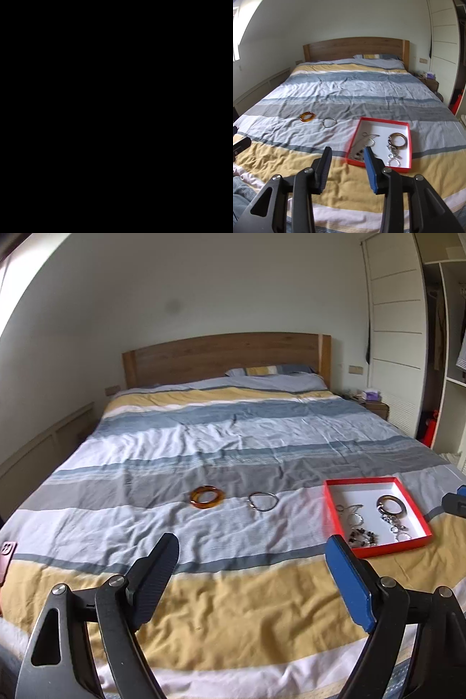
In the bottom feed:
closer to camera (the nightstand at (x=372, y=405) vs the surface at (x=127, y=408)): the surface at (x=127, y=408)
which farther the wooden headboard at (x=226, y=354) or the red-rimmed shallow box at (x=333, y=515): the wooden headboard
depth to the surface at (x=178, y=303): 1.5 m
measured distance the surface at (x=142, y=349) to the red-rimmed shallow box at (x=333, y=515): 1.9 m
